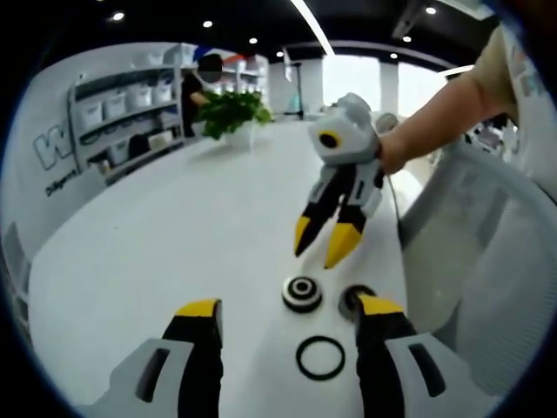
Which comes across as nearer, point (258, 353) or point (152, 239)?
point (258, 353)

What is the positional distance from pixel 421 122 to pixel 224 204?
1.325 ft

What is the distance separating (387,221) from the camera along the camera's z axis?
297mm

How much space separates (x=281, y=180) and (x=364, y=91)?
5.065 m

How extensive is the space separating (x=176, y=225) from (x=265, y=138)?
0.810m

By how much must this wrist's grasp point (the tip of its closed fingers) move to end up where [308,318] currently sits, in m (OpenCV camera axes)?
(0.021, 0.050, 0.056)

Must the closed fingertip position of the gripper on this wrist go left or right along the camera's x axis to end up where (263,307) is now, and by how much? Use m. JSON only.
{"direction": "left", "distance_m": 0.028}

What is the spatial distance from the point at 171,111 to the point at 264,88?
2464 millimetres

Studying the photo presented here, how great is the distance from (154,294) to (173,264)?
60mm

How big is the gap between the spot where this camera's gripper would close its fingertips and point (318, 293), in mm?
74

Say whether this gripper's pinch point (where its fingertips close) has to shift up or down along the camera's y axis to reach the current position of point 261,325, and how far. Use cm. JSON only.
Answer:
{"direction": "down", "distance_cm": 5.7}

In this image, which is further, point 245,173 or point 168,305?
point 245,173

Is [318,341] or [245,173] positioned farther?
[245,173]

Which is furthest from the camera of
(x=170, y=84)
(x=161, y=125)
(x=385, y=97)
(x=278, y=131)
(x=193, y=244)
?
(x=385, y=97)

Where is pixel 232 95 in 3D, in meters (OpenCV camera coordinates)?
(-0.225, -0.512, 0.656)

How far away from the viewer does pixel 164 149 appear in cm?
205.6

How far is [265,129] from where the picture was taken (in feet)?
4.231

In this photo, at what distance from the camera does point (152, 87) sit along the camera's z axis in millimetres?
1360

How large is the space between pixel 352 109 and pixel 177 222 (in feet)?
1.178

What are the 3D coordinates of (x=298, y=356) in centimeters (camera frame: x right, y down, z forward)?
(1.2, 13.2, 13.5)

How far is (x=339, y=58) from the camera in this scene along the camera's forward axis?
3.509 metres

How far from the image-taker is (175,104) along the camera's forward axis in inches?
66.64

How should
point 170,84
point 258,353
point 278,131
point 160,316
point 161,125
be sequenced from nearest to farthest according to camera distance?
point 258,353, point 160,316, point 278,131, point 170,84, point 161,125

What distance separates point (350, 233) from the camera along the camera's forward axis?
177mm

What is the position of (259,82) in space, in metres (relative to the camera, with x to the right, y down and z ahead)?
(-0.586, -3.060, 3.476)

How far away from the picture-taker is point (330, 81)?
3972 mm

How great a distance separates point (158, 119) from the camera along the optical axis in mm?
1944
